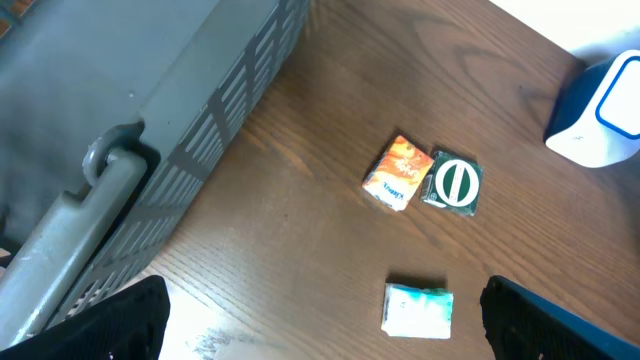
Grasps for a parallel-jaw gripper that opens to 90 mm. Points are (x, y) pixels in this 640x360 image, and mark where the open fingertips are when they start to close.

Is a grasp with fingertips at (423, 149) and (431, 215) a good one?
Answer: Yes

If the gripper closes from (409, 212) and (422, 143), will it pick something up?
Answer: Yes

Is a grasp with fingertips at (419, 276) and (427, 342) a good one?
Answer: Yes

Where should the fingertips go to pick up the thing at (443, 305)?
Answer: [[408, 340], [414, 276]]

